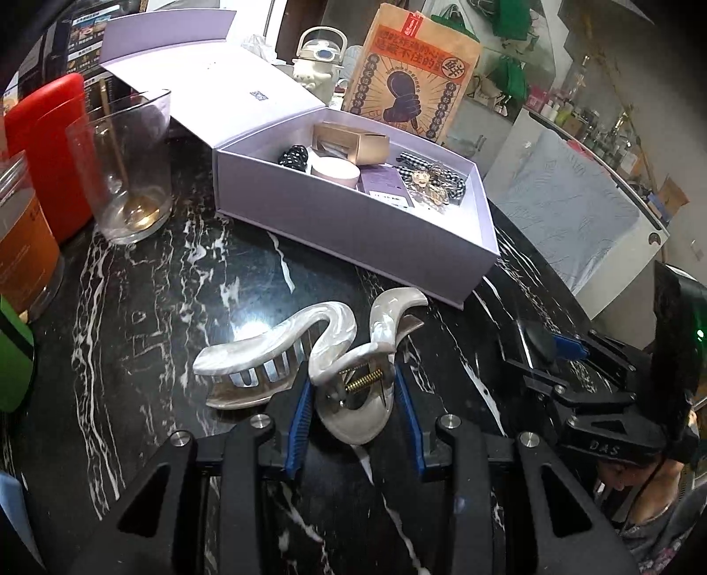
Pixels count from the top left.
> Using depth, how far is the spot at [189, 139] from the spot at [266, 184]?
~0.258 m
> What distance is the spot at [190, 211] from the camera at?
~0.198 m
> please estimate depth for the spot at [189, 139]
~0.290 m
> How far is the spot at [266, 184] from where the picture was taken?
~0.174 m
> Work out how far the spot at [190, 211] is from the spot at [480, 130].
~2.369 m
